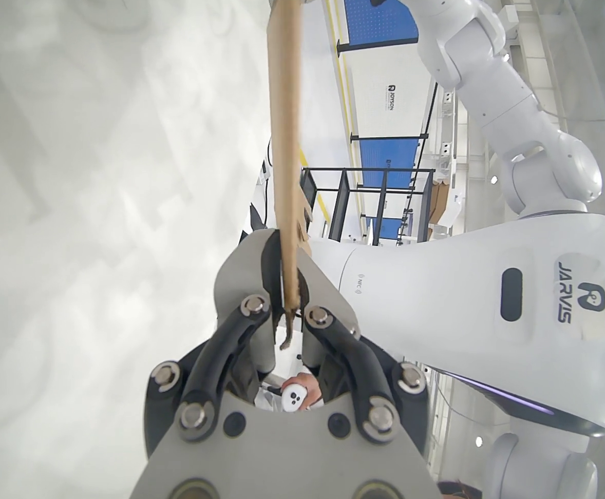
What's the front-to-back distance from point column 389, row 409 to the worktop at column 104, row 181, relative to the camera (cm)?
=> 13.7 cm
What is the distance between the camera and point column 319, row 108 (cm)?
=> 253.3 cm
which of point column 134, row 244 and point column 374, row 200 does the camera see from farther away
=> point column 374, row 200
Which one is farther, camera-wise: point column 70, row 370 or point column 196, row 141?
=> point column 196, row 141
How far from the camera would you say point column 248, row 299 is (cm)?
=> 9.2 cm
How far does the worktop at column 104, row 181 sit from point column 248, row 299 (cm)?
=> 19.8 cm
